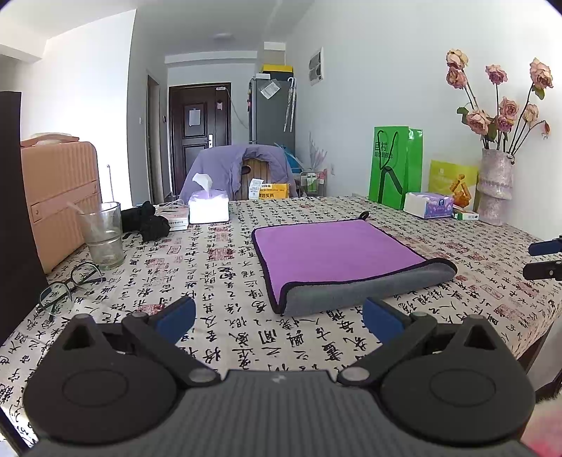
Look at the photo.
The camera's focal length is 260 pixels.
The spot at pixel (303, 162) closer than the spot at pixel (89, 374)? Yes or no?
No
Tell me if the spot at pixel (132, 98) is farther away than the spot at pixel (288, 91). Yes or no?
No
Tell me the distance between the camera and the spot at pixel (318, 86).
About 2.30 m
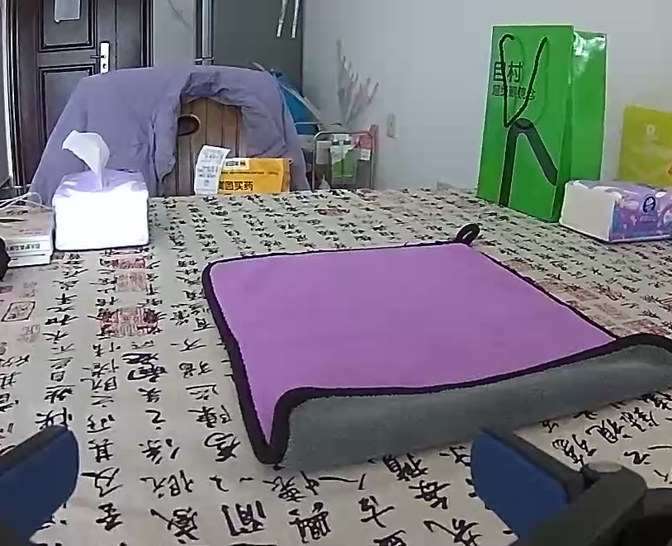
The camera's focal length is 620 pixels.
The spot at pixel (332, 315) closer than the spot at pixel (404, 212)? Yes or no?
Yes
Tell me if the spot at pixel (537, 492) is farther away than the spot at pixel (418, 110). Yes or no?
No
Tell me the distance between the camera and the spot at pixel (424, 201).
About 0.91 m
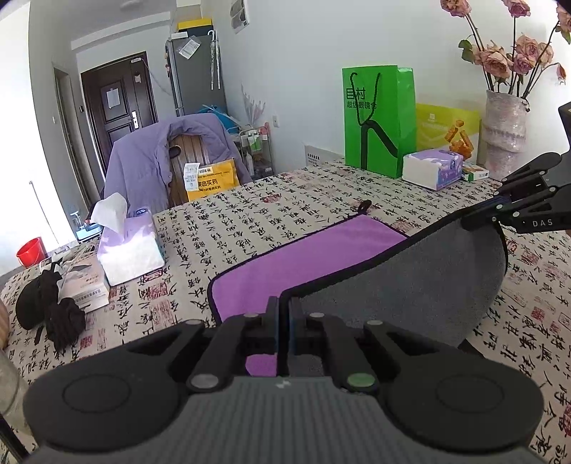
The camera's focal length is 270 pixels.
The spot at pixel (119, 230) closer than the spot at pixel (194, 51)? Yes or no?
Yes
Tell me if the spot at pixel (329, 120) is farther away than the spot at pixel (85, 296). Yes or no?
Yes
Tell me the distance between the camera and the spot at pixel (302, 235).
About 0.43 m
